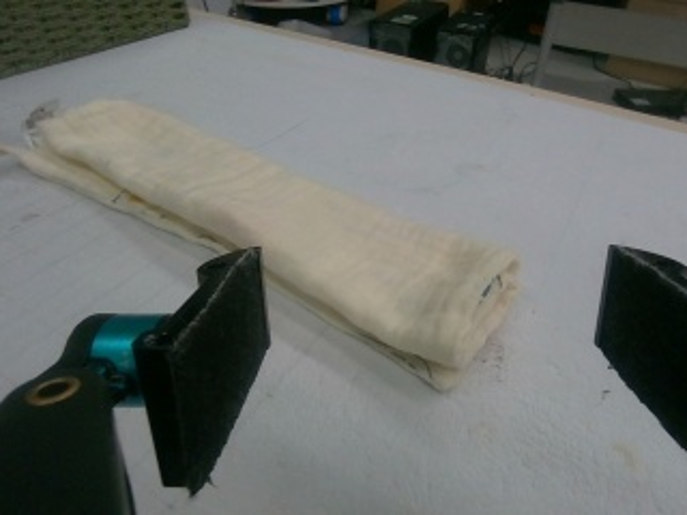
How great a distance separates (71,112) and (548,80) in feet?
7.858

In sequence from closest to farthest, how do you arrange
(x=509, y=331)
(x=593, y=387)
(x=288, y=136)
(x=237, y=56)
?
(x=593, y=387) < (x=509, y=331) < (x=288, y=136) < (x=237, y=56)

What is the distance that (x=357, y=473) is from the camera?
160 mm

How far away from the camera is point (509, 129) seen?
35.3 centimetres

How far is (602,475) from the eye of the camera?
15.6 centimetres

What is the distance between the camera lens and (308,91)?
40.9 centimetres

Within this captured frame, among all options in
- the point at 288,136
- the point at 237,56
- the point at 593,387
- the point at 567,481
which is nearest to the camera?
the point at 567,481

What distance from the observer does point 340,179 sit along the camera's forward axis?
30.1 cm

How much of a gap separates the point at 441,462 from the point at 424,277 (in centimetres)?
8.0

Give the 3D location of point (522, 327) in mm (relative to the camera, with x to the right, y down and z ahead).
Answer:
(82, 32, 206)

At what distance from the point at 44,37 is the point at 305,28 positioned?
2532 millimetres

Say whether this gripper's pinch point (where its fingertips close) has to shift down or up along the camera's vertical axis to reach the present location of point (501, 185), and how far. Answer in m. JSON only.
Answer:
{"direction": "up", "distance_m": 0.055}

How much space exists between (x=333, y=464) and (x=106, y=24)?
48.9cm

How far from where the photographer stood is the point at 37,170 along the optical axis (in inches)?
11.81

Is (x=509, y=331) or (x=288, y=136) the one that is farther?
(x=288, y=136)

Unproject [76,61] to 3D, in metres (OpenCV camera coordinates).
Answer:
(-0.251, -0.186, 0.461)

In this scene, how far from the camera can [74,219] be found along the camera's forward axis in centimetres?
27.0

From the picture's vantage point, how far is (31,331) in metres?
0.210

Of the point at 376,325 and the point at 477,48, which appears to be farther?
the point at 477,48

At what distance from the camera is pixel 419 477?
158 millimetres

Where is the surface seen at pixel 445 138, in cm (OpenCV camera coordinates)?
(7.7, -8.9, 34.3)

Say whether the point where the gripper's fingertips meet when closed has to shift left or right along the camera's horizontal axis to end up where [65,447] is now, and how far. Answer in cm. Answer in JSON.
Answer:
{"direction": "left", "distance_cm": 4.9}

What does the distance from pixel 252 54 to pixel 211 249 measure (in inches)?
12.15

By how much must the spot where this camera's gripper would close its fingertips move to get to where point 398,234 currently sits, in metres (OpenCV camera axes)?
(0.009, -0.020, 0.119)

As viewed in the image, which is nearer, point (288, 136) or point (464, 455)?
point (464, 455)

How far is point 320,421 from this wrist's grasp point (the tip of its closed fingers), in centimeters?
8.7

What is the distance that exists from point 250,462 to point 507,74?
2.352 meters
